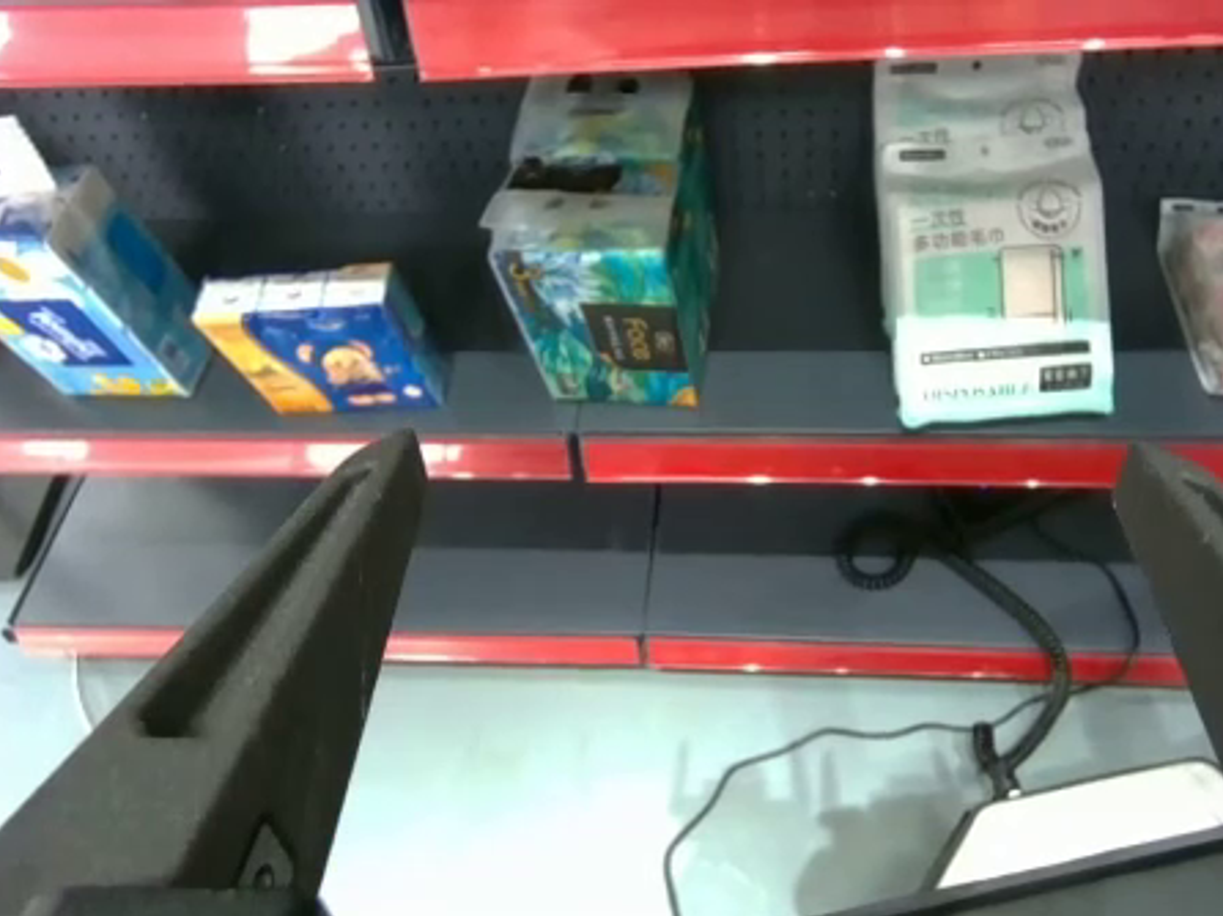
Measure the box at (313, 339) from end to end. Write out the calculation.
Physical span: about 16.3 cm
Edges: (216, 345), (424, 334)
Apparent span = sqrt((424 - 216)^2 + (345 - 334)^2) = 208 px
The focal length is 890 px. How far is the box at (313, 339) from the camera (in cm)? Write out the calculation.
Depth = focal length * physical span / apparent span = 890 * 16.3 / 208 = 69.7 cm
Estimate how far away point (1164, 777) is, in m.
0.866
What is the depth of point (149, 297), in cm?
76.7
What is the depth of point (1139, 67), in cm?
77.2
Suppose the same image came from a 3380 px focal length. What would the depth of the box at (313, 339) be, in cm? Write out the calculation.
Depth = focal length * physical span / apparent span = 3380 * 16.3 / 208 = 264.9 cm
